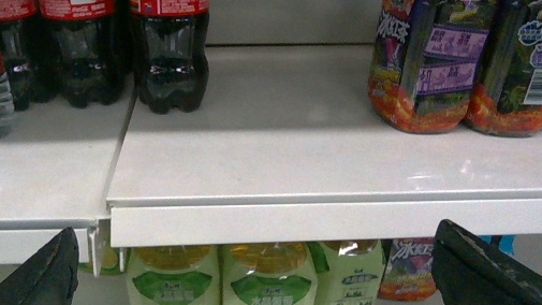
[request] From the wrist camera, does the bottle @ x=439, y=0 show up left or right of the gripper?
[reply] right
